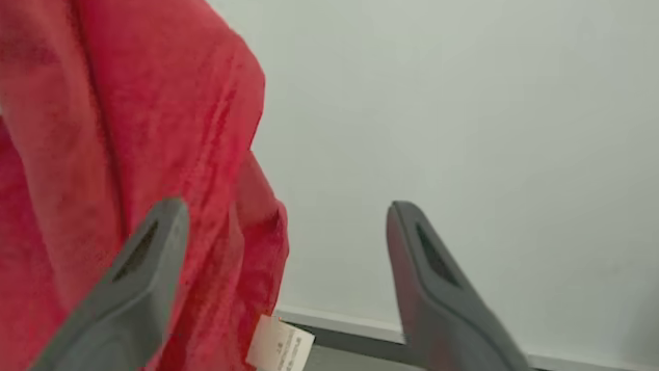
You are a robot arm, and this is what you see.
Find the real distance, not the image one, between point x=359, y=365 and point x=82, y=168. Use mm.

around 738 mm

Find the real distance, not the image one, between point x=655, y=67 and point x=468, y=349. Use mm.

around 541 mm

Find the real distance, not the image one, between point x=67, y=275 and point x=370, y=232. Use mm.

around 590 mm

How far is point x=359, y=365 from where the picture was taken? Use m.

around 0.801 m

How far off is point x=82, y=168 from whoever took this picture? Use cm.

around 13.1 cm

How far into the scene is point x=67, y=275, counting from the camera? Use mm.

around 134 mm

